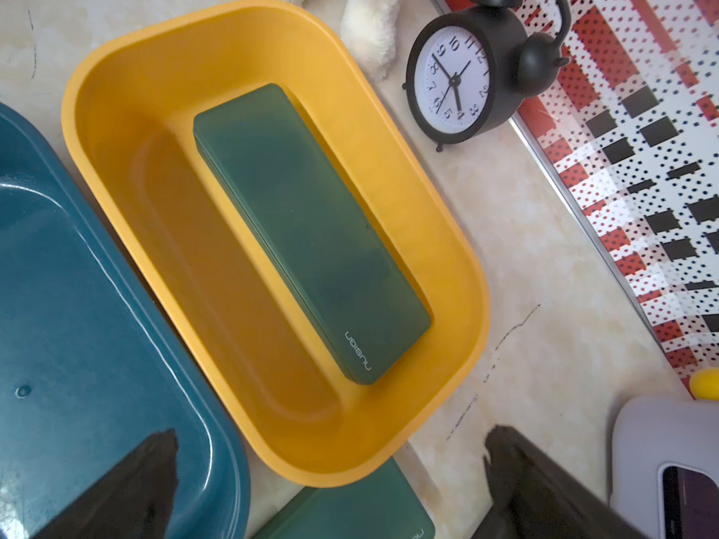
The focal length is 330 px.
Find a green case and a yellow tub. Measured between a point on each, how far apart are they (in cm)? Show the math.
Green case: at (261, 151), depth: about 22.4 cm
Yellow tub: at (323, 426), depth: about 20.9 cm
Difference across the image: about 17.2 cm
Depth difference = 22.4 - 20.9 = 1.5 cm
Straight-line distance = sqrt(difference across the image^2 + depth difference^2) = sqrt(17.2^2 + 1.5^2) = 17.3 cm
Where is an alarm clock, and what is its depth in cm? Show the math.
Position in the image: (478, 66)
Edge pixels: (455, 11), (523, 99)
Apparent size = sqrt((523 - 455)^2 + (99 - 11)^2) = 111 px
Actual size: about 7.7 cm
Depth = focal length * actual size / apparent size = 330 * 7.7 / 111 = 22.9 cm
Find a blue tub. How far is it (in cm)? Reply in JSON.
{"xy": [37, 365], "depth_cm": 18.5}
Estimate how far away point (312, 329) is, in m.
0.233
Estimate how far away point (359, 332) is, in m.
0.219
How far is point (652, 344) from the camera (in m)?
0.343
